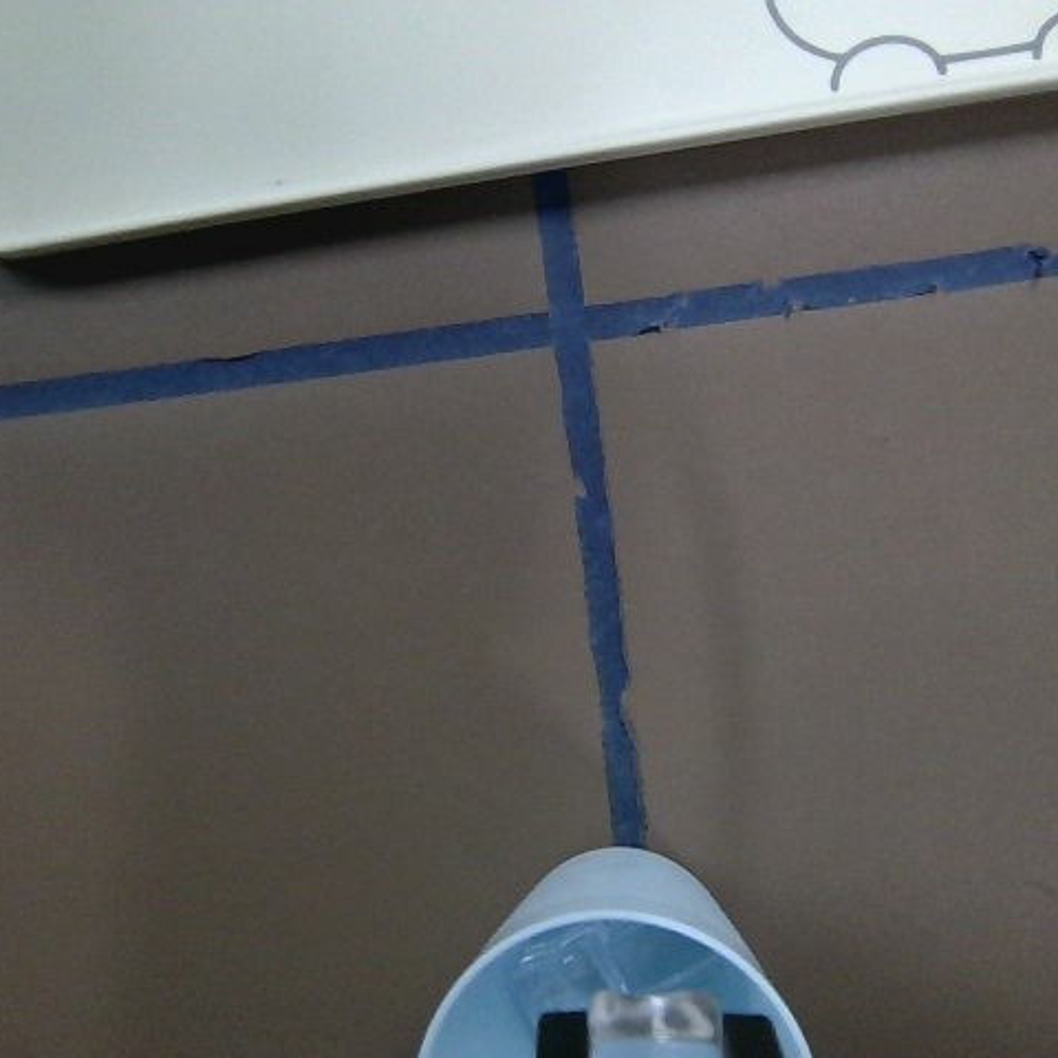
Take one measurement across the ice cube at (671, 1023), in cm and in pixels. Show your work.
True span ≈ 2.1 cm
Opposite edges: (587, 1023), (721, 1023)
Span in the image = 721 − 587 = 134 px
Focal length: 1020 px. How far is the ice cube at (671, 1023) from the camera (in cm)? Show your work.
Depth = focal length × true span ÷ span in the image = 1020 × 2.1 ÷ 134 = 16.0 cm
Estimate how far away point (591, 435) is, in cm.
27.8
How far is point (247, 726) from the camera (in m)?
0.28
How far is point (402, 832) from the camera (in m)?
0.28
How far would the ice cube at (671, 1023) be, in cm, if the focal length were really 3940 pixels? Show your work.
Depth = focal length × true span ÷ span in the image = 3940 × 2.1 ÷ 134 = 61.7 cm
